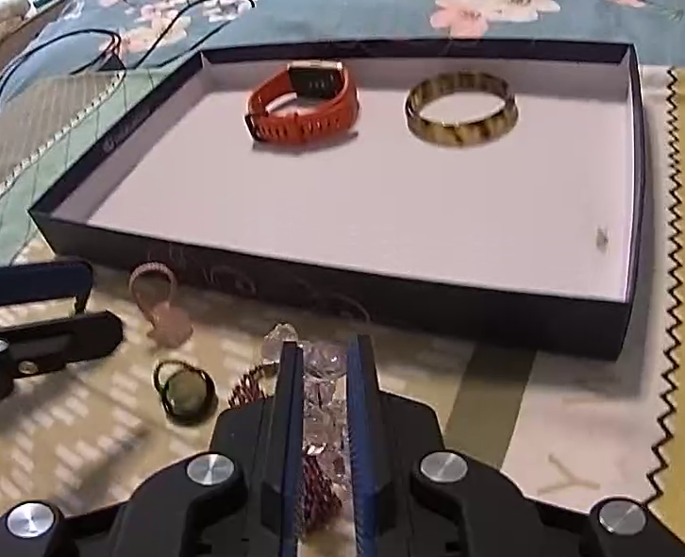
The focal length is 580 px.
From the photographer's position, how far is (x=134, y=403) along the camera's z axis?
22.5 cm

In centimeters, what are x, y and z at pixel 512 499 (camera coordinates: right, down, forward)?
(2.4, 3.2, 7.6)

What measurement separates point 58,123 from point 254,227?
281mm

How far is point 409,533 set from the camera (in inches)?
2.97

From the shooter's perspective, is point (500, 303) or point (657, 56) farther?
point (657, 56)

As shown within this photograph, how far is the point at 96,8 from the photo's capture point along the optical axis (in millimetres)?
1016

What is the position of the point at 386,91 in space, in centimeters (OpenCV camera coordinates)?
(2.8, -11.5, 34.6)

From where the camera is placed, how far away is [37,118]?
1.536 ft

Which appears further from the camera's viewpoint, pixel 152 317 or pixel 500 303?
pixel 152 317

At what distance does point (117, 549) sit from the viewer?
64mm

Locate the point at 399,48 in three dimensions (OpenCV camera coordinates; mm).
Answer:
(36, -140, 334)

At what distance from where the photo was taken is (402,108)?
0.329 m

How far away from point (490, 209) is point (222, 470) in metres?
0.203

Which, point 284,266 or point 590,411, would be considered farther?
point 284,266

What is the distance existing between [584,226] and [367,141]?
13.1cm

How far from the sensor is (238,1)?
2.955ft

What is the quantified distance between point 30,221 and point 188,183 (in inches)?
4.70

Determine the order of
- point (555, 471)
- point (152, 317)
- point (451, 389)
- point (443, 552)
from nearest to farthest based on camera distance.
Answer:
point (443, 552)
point (555, 471)
point (451, 389)
point (152, 317)

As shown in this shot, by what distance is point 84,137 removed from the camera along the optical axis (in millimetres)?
412

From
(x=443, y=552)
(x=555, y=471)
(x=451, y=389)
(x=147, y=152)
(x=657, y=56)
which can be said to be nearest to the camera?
(x=443, y=552)

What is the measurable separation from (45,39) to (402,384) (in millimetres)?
1118

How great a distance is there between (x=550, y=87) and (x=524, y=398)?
0.198m

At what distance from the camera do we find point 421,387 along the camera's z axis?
20.3 centimetres
